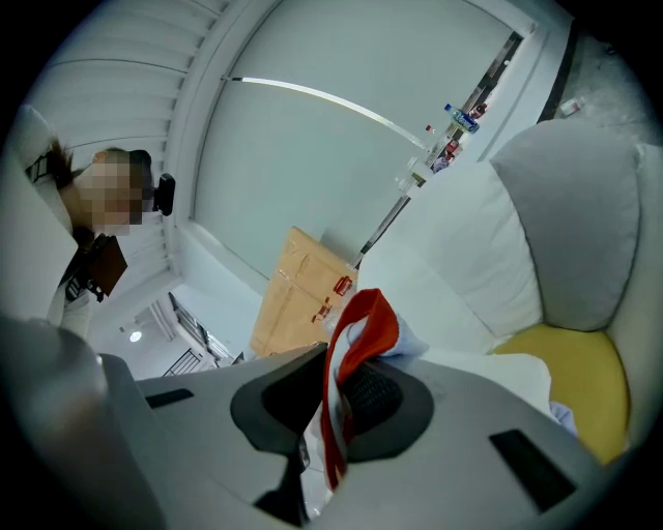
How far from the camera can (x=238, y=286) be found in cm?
161.7

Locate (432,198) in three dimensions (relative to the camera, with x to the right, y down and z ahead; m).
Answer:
(0.209, -0.146, 0.284)

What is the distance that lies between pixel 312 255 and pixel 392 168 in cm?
83.2

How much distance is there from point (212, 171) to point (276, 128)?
0.94m

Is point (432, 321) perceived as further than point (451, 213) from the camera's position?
Yes

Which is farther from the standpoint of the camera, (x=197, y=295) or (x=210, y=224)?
(x=197, y=295)

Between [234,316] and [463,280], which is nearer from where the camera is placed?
[463,280]

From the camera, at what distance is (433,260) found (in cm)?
29.9

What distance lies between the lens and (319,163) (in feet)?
3.44

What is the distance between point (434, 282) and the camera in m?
0.30

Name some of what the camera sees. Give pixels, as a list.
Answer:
- seat (580,393)

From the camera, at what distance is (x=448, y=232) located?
0.26 m

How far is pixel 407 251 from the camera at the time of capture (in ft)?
1.14

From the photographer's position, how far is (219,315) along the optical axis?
216.0cm

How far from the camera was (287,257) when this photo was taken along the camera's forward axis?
1185mm

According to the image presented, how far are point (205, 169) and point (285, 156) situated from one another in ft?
3.78

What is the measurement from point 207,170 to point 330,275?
6.110 ft

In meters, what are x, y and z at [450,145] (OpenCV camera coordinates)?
(0.636, -0.666, 0.605)
